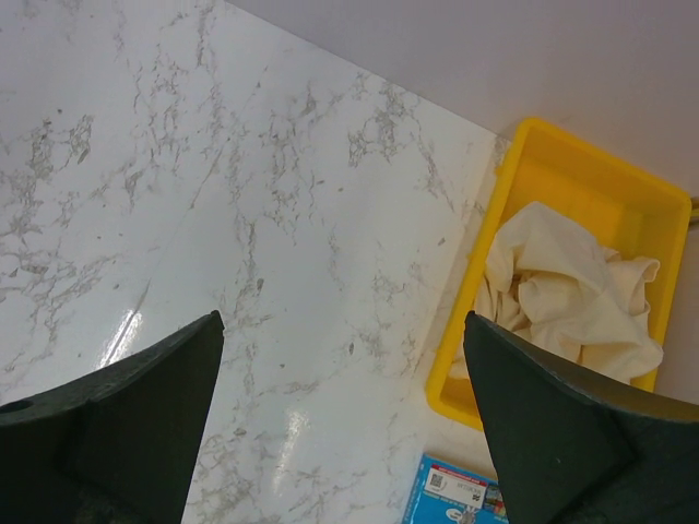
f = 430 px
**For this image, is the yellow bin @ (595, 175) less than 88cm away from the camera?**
yes

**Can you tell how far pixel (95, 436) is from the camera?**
Roughly 7.4cm from the viewpoint.

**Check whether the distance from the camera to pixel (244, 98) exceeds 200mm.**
yes

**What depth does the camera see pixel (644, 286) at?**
53.6cm or so.

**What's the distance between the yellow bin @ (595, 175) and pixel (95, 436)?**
They're about 62.8cm apart.

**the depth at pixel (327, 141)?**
The depth is 54.0cm.

